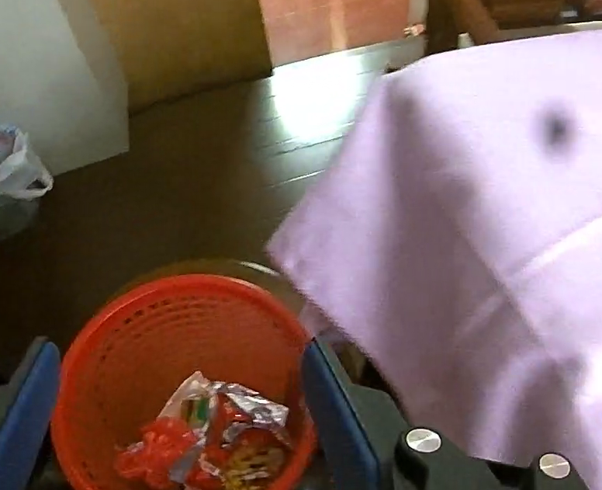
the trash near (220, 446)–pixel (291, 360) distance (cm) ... 10.4
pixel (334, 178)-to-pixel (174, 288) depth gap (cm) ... 16.0
